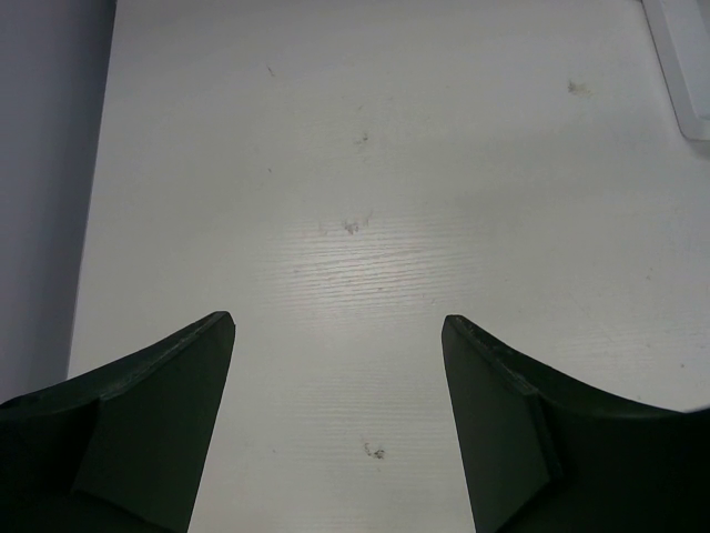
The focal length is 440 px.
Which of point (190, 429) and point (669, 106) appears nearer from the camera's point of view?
point (190, 429)

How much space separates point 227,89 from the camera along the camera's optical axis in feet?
1.48

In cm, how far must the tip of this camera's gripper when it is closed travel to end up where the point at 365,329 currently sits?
21.3

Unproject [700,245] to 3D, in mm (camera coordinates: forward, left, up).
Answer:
(332, -271, 21)

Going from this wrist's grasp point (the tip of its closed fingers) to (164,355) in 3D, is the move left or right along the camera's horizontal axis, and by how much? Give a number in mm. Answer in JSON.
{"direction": "left", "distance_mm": 38}

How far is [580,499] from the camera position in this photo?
6.3 cm

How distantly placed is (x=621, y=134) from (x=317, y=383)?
33.2cm

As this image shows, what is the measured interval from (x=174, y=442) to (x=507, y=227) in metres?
0.32

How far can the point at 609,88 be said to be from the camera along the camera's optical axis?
14.93 inches

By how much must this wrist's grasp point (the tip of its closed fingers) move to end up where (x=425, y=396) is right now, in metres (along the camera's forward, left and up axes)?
(0.187, -0.064, -0.079)

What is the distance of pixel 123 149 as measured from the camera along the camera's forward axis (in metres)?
0.45

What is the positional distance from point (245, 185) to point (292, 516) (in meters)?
0.29

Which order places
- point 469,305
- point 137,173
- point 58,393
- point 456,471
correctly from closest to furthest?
point 58,393 → point 456,471 → point 469,305 → point 137,173

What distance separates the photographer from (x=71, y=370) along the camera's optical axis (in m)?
0.40

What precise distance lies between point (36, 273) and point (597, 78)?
21.72 inches

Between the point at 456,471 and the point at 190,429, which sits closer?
the point at 190,429

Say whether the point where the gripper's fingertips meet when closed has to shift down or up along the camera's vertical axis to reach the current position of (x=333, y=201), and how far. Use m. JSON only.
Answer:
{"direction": "up", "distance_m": 0.082}

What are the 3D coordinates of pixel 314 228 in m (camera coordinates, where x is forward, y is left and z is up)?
(0.391, 0.032, 0.041)

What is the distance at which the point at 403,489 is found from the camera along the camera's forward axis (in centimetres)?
32.3

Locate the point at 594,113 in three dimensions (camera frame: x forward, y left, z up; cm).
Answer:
(37.5, -21.3, 13.9)

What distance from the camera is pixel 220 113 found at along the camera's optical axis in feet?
1.46

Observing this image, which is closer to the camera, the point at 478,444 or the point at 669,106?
the point at 478,444

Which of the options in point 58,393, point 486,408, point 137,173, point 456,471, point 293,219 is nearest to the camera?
point 58,393

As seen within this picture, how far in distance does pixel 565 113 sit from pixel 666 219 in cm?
12.2

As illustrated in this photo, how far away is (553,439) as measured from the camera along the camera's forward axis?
0.219 ft

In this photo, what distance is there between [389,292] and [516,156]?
0.16m

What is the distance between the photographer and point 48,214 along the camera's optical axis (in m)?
0.43
